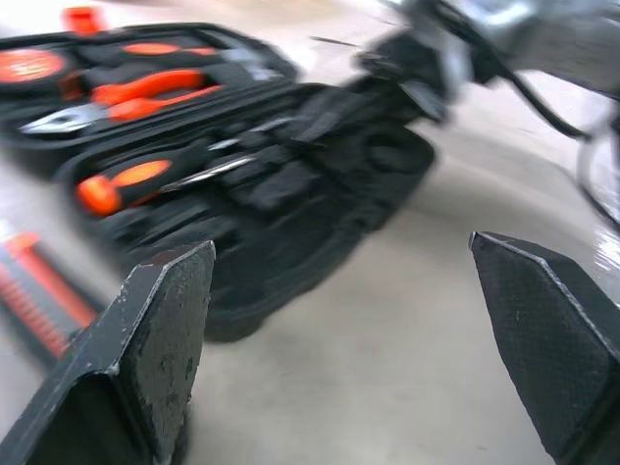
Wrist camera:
[request] am i right that pixel <99, 162> is further from camera than pixel <344, 373>
[reply] Yes.
[request] Depth of pixel <567, 424> from the viewer?
[reply] 0.064 meters.
[request] Pixel <50, 386> is how far from the camera?
[reply] 0.054 meters.
[request] How distant is pixel <373, 251> from pixel <99, 162>?
[reply] 0.166 meters.
[request] What is the depth value of pixel <339, 317>?
[reply] 0.197 meters.
[request] please estimate depth for pixel <373, 251>
[reply] 0.237 meters.
[request] In this image, is pixel <567, 439> over 0.05 meters away from the camera?
[reply] Yes.
